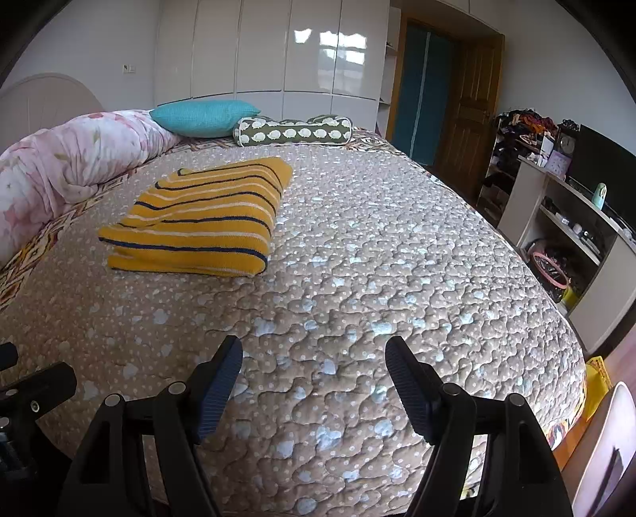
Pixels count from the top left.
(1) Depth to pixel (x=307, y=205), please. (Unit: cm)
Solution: Approximately 37cm
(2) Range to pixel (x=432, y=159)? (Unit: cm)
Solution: Approximately 302cm
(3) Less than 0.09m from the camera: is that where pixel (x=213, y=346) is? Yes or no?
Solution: No
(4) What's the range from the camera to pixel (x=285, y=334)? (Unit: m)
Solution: Approximately 0.19m
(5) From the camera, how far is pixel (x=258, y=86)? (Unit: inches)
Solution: Approximately 66in
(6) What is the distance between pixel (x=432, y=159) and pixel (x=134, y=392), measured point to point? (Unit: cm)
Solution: Approximately 387cm
